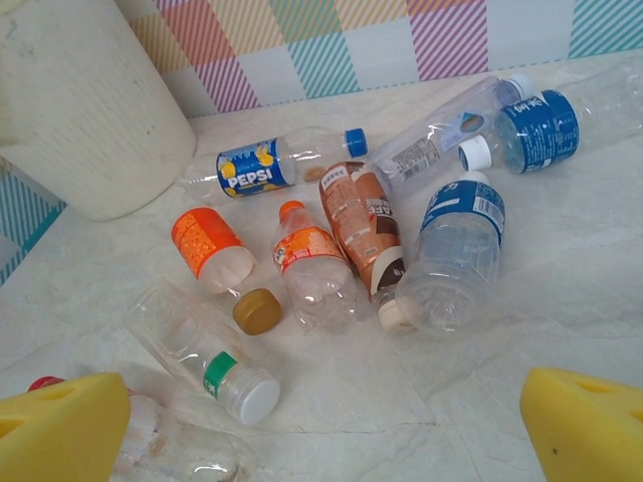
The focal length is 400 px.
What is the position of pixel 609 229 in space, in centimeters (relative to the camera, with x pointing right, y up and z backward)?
(23.3, 1.0, -31.1)

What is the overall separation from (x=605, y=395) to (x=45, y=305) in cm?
59.7

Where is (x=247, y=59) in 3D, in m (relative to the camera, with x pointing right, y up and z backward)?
(-0.105, 0.277, -0.594)

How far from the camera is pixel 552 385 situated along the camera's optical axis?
0.267 feet

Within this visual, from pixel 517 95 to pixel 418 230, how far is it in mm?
167

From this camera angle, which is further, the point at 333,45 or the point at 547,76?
the point at 333,45

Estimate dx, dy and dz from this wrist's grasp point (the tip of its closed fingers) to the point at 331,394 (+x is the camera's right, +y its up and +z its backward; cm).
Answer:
(1.0, -8.4, -21.5)

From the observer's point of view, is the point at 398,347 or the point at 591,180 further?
the point at 591,180

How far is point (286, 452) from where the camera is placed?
293mm

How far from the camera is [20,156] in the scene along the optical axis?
0.479m

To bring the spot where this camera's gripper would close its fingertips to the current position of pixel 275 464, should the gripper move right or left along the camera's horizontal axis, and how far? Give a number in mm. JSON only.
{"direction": "left", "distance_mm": 32}

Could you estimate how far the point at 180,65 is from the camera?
0.638 meters

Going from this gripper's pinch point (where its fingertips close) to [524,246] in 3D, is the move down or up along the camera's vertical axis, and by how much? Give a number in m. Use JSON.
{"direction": "up", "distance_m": 0.032}

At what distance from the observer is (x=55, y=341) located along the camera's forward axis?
458 mm

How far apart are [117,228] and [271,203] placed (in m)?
0.247

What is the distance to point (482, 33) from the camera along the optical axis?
47.2 centimetres

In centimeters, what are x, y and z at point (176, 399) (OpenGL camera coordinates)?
(-12.7, -14.1, -35.4)

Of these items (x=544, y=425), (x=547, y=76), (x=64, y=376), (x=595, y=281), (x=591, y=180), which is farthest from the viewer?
(x=547, y=76)

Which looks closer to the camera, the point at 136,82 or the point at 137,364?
the point at 137,364

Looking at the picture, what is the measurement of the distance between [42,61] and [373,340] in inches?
17.31

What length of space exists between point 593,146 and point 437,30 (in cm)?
23.6

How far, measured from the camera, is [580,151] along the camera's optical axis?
36.6 centimetres

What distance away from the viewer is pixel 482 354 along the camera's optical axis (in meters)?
0.287

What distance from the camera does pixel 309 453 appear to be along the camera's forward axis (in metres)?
0.286

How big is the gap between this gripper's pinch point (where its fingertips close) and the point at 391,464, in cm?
21.2

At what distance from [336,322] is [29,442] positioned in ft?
0.870

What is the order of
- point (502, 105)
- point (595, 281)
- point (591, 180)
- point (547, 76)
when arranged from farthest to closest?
point (547, 76) → point (502, 105) → point (591, 180) → point (595, 281)
